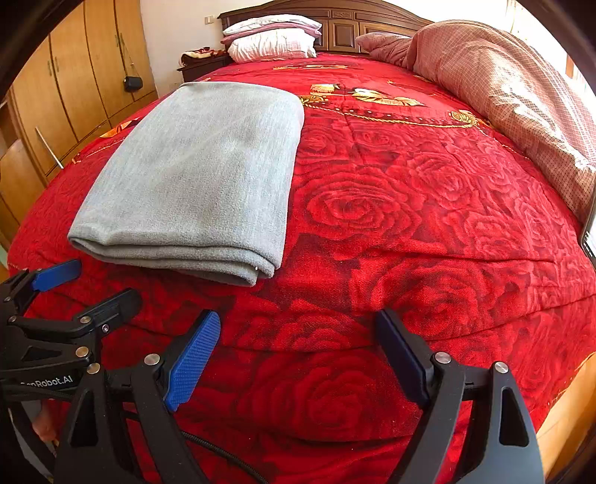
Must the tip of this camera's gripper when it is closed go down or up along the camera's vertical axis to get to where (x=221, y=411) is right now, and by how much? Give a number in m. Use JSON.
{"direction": "down", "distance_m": 0.038}

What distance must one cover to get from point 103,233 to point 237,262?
9.7cm

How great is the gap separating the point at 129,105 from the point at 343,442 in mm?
2538

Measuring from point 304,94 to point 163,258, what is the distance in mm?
349

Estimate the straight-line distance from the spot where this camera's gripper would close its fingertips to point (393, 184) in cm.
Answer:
11.0

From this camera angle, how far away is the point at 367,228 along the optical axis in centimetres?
12.9

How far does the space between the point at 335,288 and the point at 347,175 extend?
0.09 meters

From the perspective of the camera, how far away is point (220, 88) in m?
0.17

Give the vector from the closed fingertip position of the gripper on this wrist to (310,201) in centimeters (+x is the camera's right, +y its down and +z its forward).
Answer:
(0.7, -6.8, 1.5)

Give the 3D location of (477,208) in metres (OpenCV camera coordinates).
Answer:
(0.139, -0.033, 0.136)

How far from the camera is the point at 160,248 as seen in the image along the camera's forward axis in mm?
99

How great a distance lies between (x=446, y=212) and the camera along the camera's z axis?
0.441ft

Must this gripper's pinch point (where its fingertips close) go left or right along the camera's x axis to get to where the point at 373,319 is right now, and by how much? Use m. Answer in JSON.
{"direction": "right", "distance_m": 0.035}

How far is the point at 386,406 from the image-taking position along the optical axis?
3.12 inches

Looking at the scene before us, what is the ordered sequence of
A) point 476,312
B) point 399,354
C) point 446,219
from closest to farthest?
point 399,354
point 476,312
point 446,219

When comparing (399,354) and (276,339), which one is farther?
(276,339)

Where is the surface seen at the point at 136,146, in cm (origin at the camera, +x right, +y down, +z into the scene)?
(-13.0, -8.3, 13.6)

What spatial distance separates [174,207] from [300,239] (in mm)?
72

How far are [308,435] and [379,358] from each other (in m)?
0.05

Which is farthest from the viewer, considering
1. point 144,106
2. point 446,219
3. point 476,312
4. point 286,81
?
point 144,106

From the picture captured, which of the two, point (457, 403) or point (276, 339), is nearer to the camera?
point (457, 403)

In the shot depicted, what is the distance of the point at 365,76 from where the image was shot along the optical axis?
1.613ft

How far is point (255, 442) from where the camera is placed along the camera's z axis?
7.7 centimetres

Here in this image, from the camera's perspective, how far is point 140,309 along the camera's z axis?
0.11 m

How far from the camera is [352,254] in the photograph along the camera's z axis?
0.396ft

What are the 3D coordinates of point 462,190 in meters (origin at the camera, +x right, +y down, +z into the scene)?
(0.134, -0.050, 0.149)

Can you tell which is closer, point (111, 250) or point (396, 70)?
point (111, 250)
